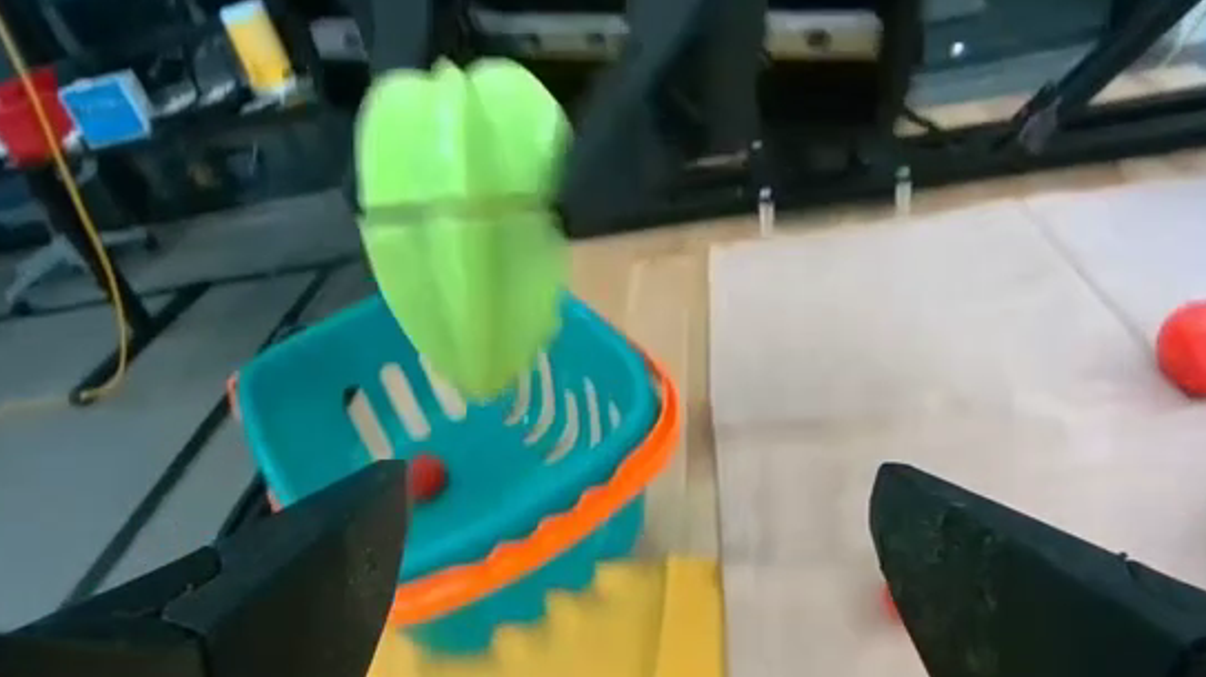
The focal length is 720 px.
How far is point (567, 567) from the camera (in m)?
0.31
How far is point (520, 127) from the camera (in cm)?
15.0
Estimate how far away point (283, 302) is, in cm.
259.0
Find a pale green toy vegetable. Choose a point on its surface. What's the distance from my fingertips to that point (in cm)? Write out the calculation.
Where the fingertips would meet: at (646, 494), depth ~ 11.0 cm
Pale green toy vegetable: at (463, 129), depth ~ 14.3 cm
Ahead = object depth - fingertip depth = 14.3 - 11.0 = 3.3 cm
Right of the fingertips ~ -3.3 cm
Down from the fingertips ~ -6.7 cm
Straight-line distance = sqrt(ahead**2 + right**2 + down**2) = sqrt(3.3**2 + (-3.3)**2 + (-6.7)**2) = 8.2 cm
